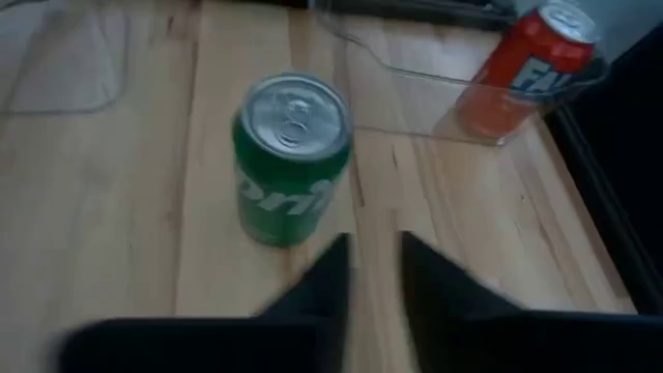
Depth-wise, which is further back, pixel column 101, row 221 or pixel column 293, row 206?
Pixel column 101, row 221.
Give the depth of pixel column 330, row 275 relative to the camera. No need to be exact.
Around 7 cm.
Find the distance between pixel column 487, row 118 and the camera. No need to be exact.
Around 33 cm.
